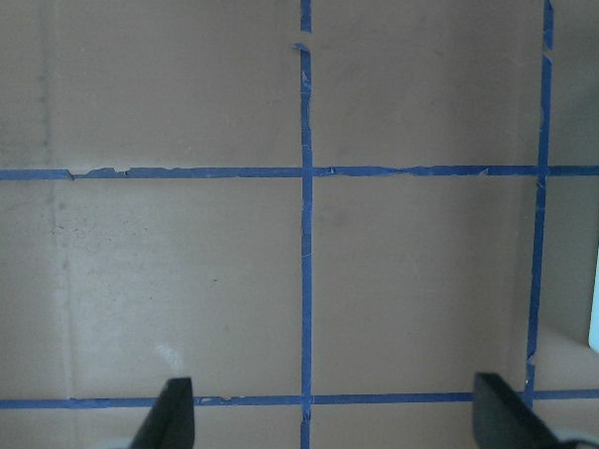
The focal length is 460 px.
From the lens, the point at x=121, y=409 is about 19 in away.
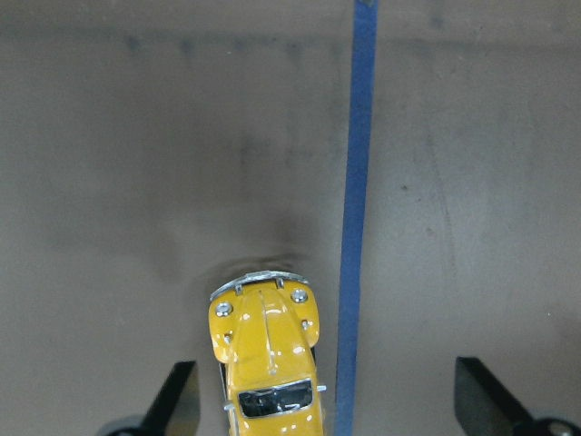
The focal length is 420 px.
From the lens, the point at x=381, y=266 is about 8 in away.
